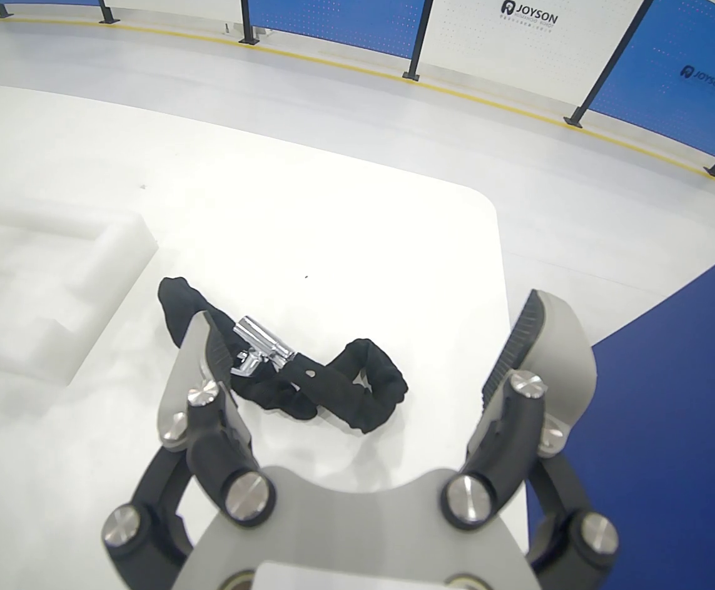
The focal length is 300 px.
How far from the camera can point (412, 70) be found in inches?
101.13

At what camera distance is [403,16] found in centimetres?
230.0

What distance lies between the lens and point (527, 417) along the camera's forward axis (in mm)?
74

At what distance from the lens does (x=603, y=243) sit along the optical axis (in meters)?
1.555

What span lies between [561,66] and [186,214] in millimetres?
3212

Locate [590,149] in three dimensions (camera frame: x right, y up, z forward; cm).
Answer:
(184.0, 114.7, 228.5)

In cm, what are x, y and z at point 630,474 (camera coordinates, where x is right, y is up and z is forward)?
(31.5, -20.6, 32.5)

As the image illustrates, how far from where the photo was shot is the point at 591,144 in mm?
2347

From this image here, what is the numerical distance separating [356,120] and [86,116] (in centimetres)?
183.8

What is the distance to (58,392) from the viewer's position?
0.219 m

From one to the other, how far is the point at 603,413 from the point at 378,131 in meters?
1.978

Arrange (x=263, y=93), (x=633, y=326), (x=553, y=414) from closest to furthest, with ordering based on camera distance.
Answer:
1. (x=553, y=414)
2. (x=633, y=326)
3. (x=263, y=93)

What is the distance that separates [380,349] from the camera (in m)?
0.269

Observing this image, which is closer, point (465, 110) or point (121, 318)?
point (121, 318)

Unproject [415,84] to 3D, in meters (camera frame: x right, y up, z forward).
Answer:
(0.529, 1.852, 2.569)

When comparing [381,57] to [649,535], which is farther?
[381,57]

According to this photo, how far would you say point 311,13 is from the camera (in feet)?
7.819

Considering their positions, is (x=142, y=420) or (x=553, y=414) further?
(x=142, y=420)

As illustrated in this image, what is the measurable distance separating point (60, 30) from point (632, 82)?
5.108m

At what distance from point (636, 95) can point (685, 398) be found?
327.4 cm

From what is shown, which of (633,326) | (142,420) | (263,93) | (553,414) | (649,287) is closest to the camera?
(553,414)

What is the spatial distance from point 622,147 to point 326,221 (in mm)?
3271

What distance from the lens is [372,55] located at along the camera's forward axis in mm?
2546
